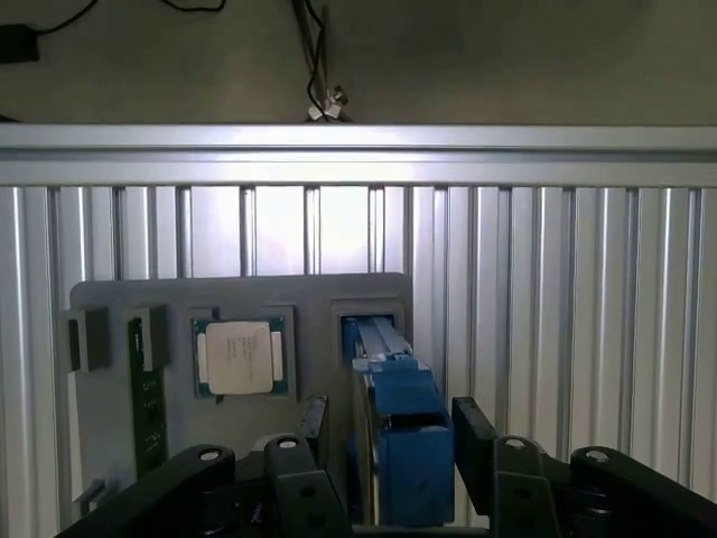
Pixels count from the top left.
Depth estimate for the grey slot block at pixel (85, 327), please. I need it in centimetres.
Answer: approximately 24.6 cm
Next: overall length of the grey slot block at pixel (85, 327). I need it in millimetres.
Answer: approximately 35 mm
